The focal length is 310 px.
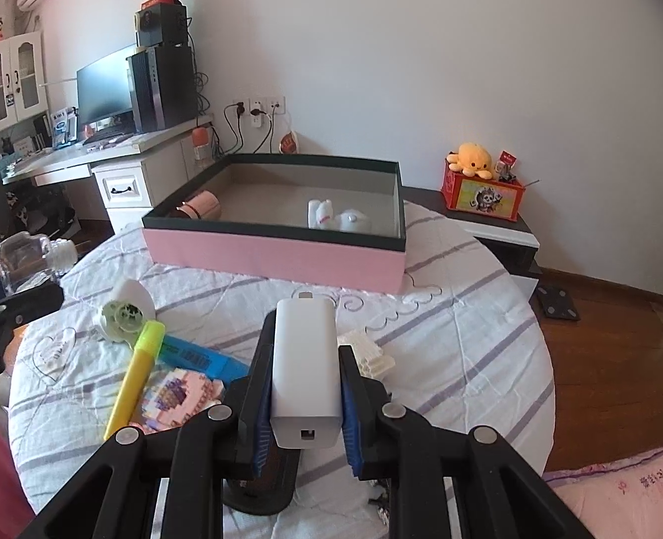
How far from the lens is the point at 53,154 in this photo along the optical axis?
3.975ft

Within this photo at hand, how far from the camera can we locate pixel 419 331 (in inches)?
9.79

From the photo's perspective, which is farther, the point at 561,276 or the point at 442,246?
the point at 561,276

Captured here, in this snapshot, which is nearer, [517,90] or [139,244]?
[139,244]

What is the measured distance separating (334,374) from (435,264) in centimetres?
26.2

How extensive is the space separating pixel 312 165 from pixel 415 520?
1.559ft

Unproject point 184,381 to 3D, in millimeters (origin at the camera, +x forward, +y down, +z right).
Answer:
(178, 75, -97)

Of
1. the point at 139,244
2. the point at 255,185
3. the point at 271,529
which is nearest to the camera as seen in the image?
the point at 271,529

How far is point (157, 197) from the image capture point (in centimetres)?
102.1

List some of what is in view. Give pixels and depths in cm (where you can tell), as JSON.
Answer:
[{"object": "white charger plug", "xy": [307, 365], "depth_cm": 9.8}, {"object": "blue box", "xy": [200, 358], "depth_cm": 20.5}, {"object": "yellow highlighter", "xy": [135, 375], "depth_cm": 17.0}, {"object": "white egg-shaped toy", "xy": [128, 315], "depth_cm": 21.2}, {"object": "bottle", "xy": [26, 256]}]

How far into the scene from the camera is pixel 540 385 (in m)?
0.20

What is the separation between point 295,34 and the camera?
3.361 ft

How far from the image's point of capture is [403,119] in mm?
1195

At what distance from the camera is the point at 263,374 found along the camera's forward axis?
9.0 centimetres

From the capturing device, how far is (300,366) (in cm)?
9.8

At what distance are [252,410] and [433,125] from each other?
137.4cm

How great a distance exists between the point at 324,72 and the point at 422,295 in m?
1.21

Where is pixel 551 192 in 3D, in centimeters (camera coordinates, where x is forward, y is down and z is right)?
(121.7, -38.9, 111.1)
